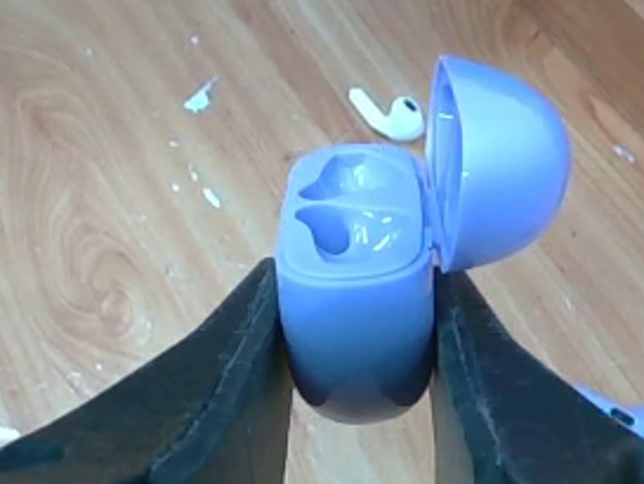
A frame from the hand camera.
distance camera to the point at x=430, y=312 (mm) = 120
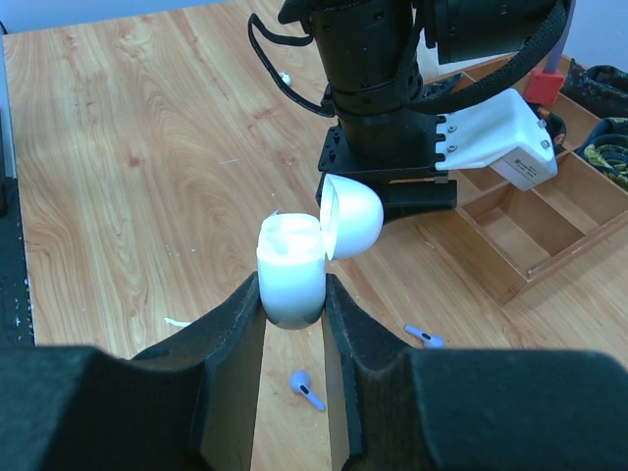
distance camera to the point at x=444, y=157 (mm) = 251
